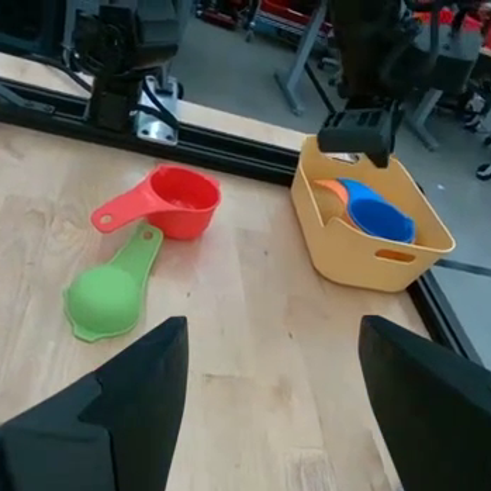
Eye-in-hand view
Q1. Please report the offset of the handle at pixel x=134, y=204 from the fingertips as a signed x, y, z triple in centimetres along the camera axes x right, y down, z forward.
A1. (-9.6, -6.6, 30.6)

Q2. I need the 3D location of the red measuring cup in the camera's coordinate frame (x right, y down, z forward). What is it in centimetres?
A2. (-5.0, -3.9, 43.3)

